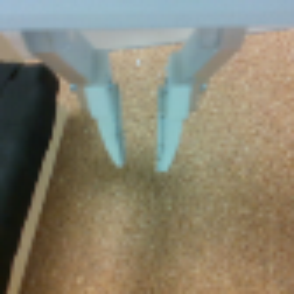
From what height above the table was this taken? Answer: 29.9 centimetres.
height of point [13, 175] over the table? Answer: 15.8 centimetres.
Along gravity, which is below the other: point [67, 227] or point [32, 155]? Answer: Point [67, 227].
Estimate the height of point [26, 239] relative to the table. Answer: 2.1 centimetres.
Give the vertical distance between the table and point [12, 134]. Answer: 16.2 centimetres.
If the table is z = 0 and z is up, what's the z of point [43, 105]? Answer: 15.5 centimetres.
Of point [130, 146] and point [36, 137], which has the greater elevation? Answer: Point [36, 137].
